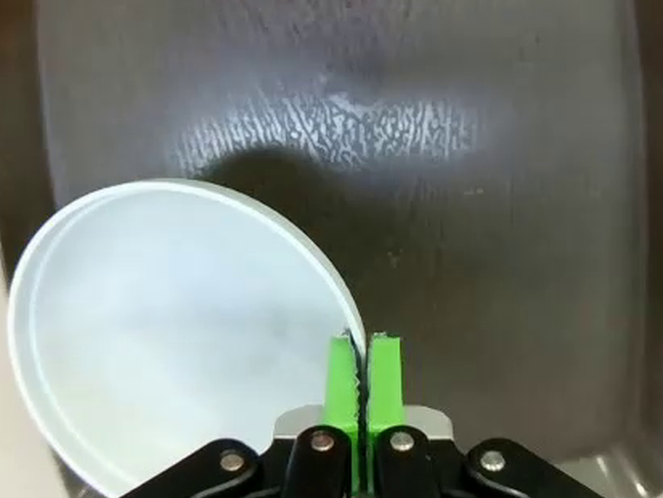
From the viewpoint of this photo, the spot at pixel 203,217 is 16.5 cm away.
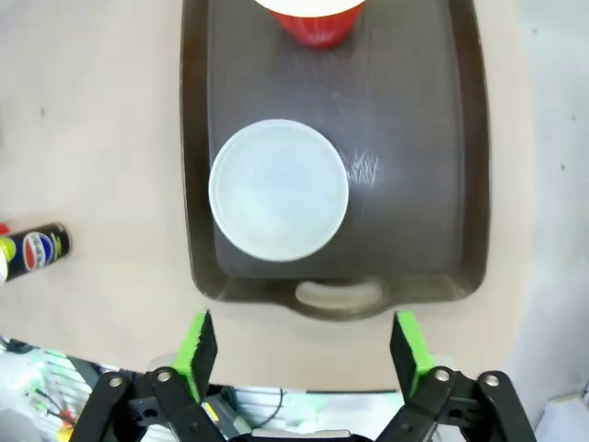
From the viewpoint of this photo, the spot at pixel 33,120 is 33.6 cm away.
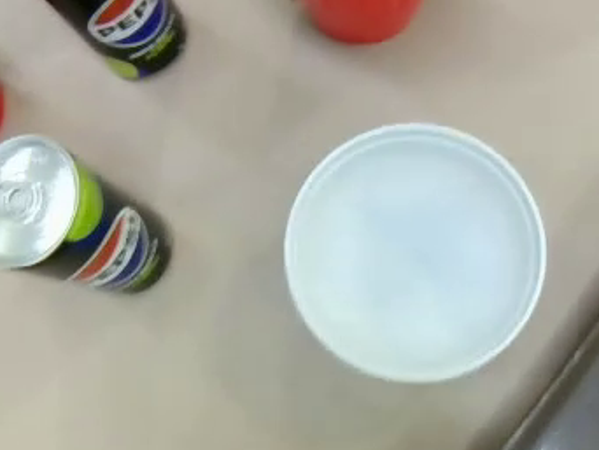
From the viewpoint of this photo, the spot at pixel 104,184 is 25.2 cm away.
